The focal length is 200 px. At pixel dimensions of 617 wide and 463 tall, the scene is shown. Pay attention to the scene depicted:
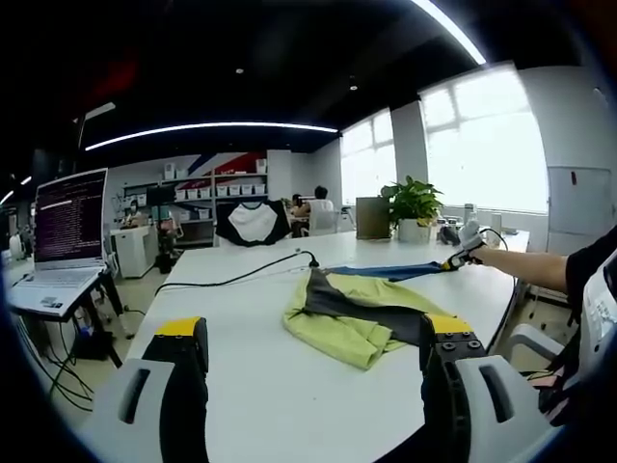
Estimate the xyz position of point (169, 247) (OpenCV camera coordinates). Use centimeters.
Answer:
(-300.2, 37.8, 335.4)

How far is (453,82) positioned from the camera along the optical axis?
67.84 inches

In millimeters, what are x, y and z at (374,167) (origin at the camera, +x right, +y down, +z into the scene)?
(1124, -1176, 3641)

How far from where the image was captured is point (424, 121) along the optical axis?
2.40 m

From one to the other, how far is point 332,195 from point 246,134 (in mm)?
2686

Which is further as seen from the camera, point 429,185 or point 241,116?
point 241,116

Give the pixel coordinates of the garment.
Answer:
(362, 313)

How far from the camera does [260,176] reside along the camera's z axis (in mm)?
5162

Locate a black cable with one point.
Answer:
(218, 284)

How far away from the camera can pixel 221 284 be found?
0.55m

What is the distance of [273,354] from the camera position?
271 millimetres

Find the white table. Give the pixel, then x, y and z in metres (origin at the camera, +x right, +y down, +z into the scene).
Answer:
(251, 385), at (-0.086, 0.208, 0.200)

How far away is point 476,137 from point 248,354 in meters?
2.89

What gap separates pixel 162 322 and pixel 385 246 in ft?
3.17

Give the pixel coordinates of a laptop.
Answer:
(67, 227)

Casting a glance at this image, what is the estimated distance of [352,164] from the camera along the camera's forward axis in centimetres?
424.9

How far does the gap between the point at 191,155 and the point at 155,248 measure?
2.77m

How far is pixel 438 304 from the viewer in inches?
14.94

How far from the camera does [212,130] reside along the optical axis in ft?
12.59

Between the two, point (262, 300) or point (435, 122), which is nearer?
point (262, 300)
